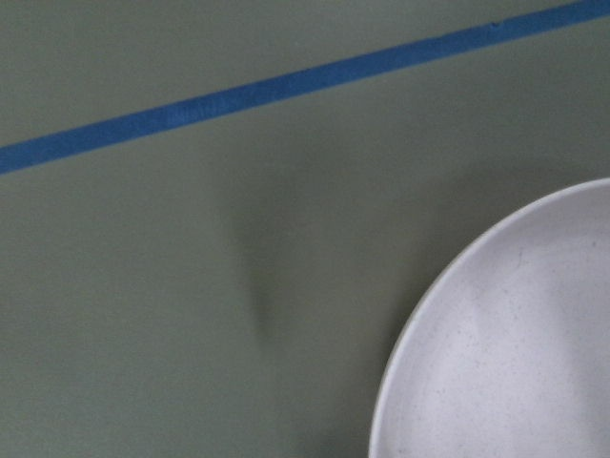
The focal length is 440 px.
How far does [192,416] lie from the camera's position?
0.188 m

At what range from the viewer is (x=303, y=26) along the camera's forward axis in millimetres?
187

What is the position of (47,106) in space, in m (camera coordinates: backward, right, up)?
(-0.172, -0.101, 0.049)

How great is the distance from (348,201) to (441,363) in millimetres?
80

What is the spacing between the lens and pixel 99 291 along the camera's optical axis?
0.179 metres

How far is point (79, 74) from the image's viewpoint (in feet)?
0.569

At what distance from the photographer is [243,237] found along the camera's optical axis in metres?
0.187

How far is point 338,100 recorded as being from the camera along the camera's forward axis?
7.50 inches

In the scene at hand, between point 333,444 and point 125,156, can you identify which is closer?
point 125,156

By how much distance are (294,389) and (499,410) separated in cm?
9.1

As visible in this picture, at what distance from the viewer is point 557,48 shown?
0.676 ft

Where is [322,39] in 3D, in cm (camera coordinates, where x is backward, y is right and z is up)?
(-18.8, 0.7, 8.1)

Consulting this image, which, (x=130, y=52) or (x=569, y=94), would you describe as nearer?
(x=130, y=52)

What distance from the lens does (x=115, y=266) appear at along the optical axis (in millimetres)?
180

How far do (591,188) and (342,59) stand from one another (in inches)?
4.52

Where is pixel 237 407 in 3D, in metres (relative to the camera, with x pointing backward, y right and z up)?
(-0.191, -0.029, -0.076)

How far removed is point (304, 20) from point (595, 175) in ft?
0.509

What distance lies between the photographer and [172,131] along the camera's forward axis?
18.0cm

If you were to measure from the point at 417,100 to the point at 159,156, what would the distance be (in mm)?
113

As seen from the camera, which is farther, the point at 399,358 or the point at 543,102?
the point at 543,102

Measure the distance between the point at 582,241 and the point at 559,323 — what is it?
1.49 inches
